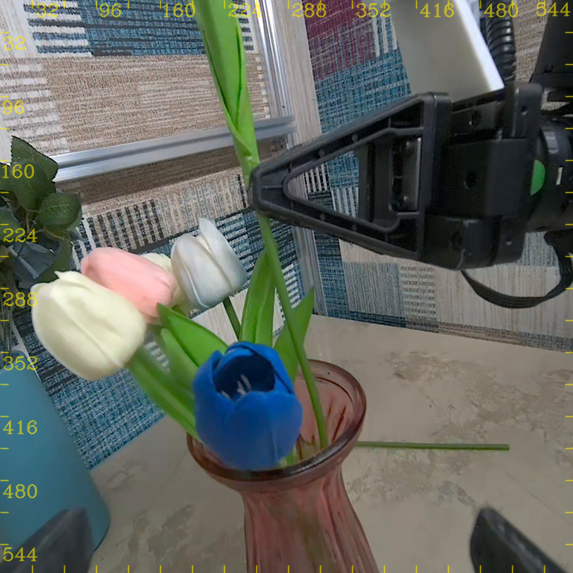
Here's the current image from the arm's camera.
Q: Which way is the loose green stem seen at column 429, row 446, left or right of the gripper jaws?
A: Right
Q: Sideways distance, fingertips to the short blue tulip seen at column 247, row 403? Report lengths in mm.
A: 7 mm left
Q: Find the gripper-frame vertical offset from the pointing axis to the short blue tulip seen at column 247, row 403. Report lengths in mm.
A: 18 mm up
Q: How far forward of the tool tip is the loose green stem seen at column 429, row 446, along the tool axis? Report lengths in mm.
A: 279 mm
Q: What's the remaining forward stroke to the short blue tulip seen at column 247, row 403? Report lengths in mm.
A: 23 mm
